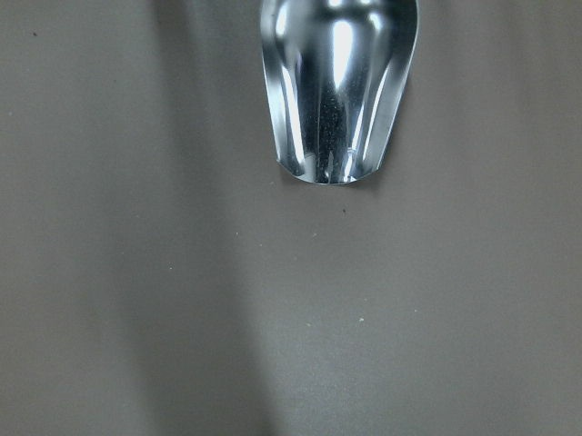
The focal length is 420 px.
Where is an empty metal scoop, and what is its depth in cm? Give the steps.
Location: (336, 83)
Endpoints: (265, 92), (404, 92)
Apparent size = 404 − 265 = 139 px
Actual size ≈ 9.2 cm
Depth = focal length × actual size ÷ apparent size = 420 × 9.2 ÷ 139 = 27.8 cm
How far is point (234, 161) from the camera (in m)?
0.299
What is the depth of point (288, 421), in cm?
30.8
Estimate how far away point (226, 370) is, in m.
0.307
